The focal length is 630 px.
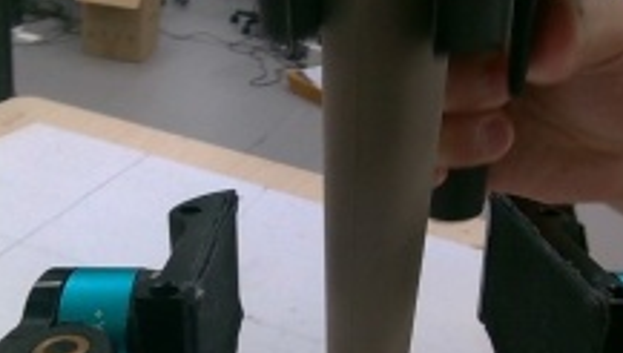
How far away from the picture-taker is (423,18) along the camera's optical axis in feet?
0.26

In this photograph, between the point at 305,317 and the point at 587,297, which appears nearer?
the point at 587,297

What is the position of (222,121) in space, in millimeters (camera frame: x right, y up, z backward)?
(-348, 211, -2451)

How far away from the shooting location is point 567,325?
7.8cm

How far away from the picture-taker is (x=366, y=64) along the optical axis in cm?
7.6

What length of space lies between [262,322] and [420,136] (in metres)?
0.35

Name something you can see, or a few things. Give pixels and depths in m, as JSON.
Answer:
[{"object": "handle", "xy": [377, 156], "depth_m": 0.083}]

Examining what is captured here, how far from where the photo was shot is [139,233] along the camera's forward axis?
0.48 m

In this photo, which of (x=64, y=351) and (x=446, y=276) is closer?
(x=64, y=351)

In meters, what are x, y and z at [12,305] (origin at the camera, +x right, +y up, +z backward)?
(-0.187, -0.081, -0.383)

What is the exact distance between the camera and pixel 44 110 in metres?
0.71

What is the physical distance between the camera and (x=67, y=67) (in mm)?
2709

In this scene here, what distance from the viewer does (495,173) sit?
0.24 m

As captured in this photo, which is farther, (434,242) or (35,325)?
(434,242)

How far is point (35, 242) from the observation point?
0.45 m

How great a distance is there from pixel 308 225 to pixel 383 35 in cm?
47.1

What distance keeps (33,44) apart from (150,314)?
10.480 feet

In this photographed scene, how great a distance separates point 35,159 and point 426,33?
556mm
